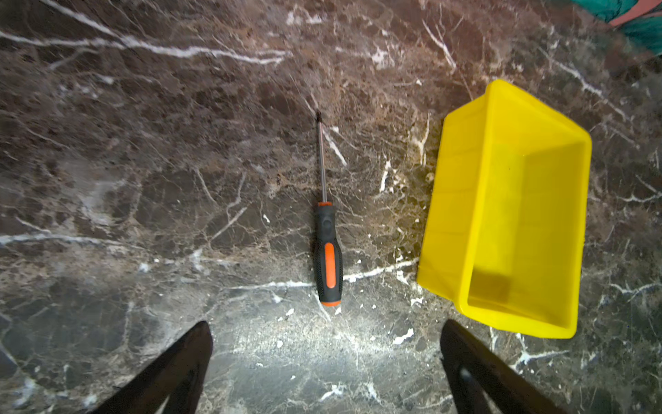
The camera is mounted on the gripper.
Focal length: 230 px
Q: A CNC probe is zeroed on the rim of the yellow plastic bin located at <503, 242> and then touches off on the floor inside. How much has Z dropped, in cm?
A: 7.1 centimeters
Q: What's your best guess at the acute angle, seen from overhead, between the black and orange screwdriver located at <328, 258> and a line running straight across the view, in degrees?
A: 89 degrees
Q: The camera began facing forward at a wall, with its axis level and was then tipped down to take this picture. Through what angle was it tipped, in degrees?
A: 71 degrees
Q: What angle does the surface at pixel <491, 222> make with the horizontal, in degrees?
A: 1 degree
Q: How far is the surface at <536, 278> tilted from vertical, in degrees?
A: 5 degrees
